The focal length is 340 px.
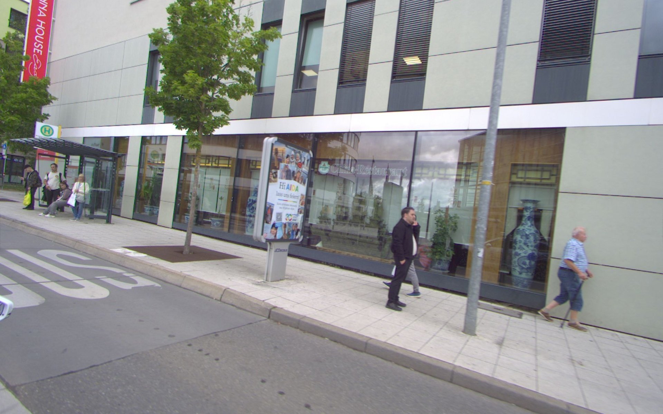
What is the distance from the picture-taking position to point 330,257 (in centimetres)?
912

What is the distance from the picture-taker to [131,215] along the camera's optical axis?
561 inches

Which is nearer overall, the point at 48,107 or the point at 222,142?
the point at 222,142

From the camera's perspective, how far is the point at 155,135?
13.7m

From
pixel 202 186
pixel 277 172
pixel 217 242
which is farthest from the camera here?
pixel 202 186

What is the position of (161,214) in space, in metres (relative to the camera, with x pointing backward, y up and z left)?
(-13.13, 0.07, 6.61)

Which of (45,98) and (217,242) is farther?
(45,98)

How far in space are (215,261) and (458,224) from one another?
221 inches

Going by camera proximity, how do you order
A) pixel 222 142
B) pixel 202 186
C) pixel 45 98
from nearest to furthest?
pixel 222 142, pixel 202 186, pixel 45 98

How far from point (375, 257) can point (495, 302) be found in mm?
2921

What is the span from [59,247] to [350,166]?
7.21m

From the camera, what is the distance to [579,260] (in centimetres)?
588

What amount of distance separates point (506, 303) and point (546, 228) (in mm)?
1683

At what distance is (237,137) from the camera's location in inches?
452

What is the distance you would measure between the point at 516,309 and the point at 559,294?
935 mm

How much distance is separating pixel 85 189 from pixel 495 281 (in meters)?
12.6

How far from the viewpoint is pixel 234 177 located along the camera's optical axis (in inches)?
452

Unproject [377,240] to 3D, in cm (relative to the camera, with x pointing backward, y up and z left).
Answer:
(-882, -61, -115)

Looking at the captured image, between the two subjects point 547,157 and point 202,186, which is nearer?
point 547,157

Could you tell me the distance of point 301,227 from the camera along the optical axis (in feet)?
23.0

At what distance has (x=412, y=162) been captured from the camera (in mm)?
8175

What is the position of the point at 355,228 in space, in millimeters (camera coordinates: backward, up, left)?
(-9122, -329, -597)

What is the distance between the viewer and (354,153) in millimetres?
9240
